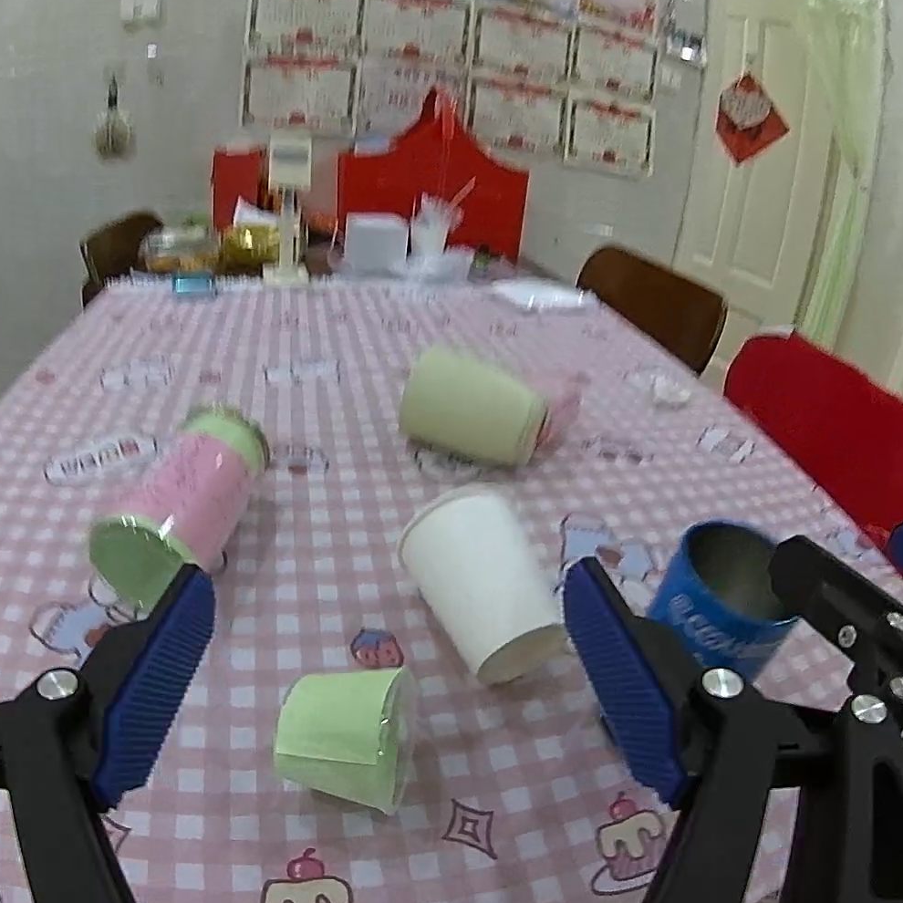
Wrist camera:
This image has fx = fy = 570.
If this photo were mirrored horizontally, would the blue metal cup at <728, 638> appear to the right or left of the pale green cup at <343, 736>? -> Left.
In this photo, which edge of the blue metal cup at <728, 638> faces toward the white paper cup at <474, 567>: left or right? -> Left.
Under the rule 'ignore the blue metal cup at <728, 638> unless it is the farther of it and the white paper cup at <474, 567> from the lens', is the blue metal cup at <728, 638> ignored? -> Yes.
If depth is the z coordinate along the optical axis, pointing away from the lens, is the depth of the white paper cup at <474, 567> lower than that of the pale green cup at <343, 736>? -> No.
